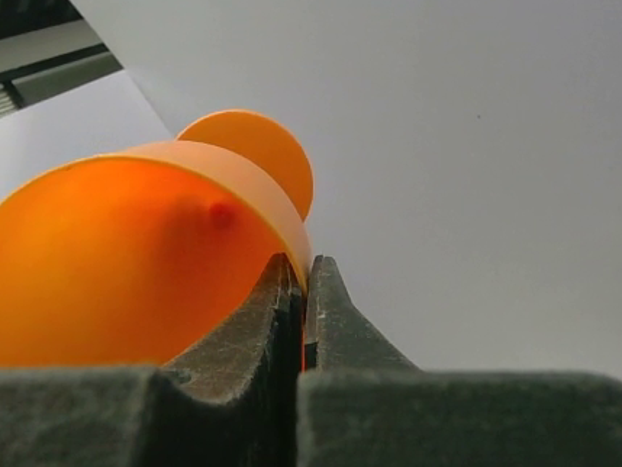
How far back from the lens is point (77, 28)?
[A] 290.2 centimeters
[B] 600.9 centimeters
[A]

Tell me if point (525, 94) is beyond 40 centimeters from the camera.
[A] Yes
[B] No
[A]

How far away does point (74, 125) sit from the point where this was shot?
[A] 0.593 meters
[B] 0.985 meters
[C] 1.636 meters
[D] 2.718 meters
[B]

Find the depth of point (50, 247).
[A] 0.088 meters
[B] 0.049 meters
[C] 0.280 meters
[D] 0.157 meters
[D]

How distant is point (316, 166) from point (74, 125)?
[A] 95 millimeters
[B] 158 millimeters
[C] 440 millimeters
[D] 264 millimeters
[C]

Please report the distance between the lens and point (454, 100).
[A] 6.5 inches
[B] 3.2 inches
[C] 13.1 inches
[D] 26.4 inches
[D]

